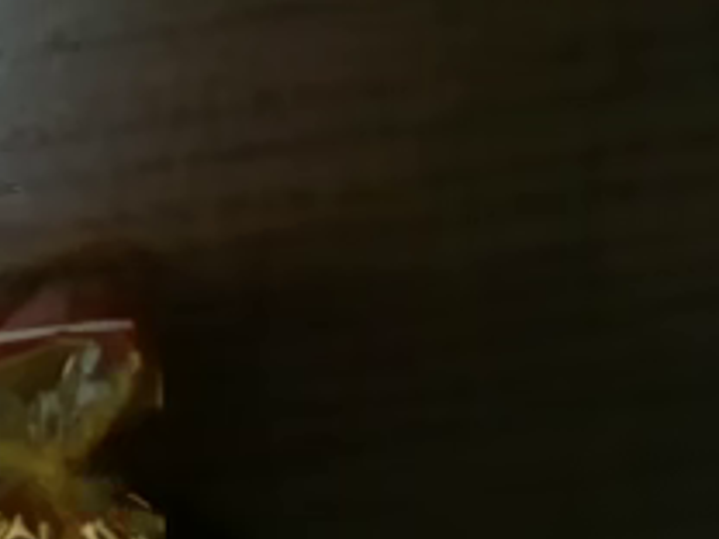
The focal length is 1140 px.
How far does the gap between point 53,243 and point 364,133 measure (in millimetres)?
26

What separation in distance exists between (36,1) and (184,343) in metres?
0.030

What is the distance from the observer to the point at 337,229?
0.091 meters

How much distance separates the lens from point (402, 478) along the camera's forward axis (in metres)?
0.100

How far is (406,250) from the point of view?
0.093 m

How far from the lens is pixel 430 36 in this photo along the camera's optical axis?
0.087 metres

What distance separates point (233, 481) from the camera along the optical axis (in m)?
0.097

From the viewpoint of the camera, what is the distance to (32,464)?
81mm

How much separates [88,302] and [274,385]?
0.061 ft

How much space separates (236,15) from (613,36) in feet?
0.093

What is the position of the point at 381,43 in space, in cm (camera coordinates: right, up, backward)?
(0.1, 1.7, -8.7)

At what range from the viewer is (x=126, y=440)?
0.306ft

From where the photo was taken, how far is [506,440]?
3.98 inches

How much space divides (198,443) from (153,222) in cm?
2.0

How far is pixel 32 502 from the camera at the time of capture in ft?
0.271

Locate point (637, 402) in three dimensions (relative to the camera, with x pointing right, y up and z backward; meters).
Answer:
(0.022, -0.011, -0.102)

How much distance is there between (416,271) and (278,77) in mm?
19

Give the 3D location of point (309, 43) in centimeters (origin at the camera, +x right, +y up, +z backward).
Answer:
(-0.4, 1.7, -8.5)
